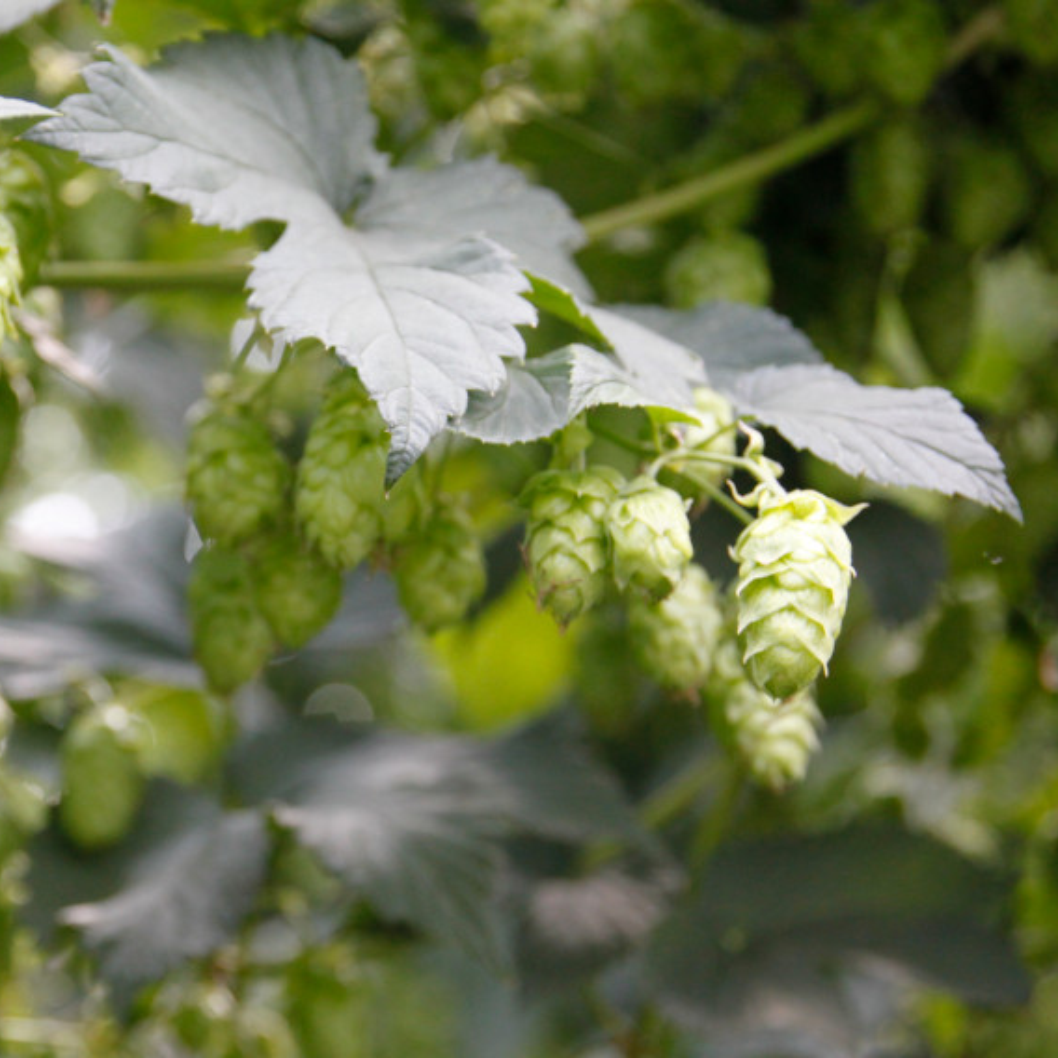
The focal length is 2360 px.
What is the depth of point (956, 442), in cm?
44.6
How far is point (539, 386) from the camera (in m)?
0.44
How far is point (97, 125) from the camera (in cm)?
46.3
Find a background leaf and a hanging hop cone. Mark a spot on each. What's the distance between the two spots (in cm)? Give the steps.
Background leaf: at (878, 433), depth ≈ 44.9 cm
Hanging hop cone: at (792, 587), depth ≈ 40.7 cm
Gap in the image plane ≈ 3.9 cm
Depth gap = 44.9 - 40.7 = 4.2 cm
Straight-line distance = √(gap in the image plane² + depth gap²) = √(3.9² + 4.2²) = 5.7 cm
